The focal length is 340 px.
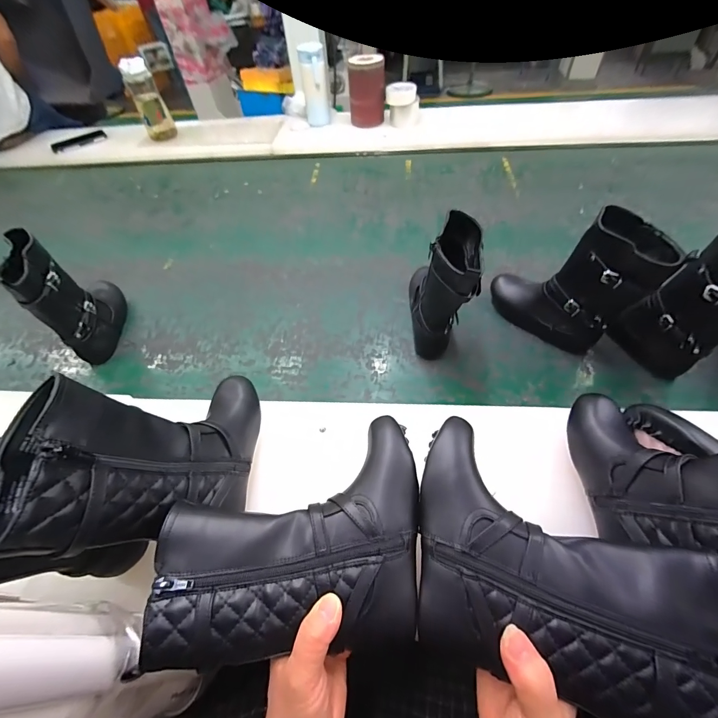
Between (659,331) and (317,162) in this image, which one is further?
(317,162)

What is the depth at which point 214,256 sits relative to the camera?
2.460ft

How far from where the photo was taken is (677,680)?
8.49 inches

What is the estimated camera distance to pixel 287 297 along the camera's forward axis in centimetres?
65.9

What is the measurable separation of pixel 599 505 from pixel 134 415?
42.7 cm

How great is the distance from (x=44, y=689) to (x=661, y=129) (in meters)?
1.635

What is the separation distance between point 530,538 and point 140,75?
1388mm

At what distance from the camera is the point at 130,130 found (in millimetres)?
1118

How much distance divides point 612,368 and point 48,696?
680 mm

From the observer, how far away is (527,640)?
0.755ft

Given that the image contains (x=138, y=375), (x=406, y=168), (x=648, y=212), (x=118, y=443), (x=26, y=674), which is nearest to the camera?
(x=26, y=674)

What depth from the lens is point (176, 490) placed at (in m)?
0.299

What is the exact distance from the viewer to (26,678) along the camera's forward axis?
0.632ft

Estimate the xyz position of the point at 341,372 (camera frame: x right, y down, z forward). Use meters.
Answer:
(-0.028, 0.022, 0.542)

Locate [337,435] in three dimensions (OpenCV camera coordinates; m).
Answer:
(-0.028, 0.096, 0.432)

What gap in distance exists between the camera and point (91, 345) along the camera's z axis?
1.850 ft

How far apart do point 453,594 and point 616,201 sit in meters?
0.942

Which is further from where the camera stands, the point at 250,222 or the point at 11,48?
the point at 11,48

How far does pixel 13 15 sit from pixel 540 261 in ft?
7.082

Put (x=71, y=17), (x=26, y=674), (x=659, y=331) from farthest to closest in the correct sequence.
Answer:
(x=71, y=17) → (x=659, y=331) → (x=26, y=674)

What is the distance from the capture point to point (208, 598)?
9.74 inches

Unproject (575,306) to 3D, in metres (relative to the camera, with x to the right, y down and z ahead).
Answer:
(0.311, -0.075, 0.489)

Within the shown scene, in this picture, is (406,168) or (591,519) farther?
(406,168)
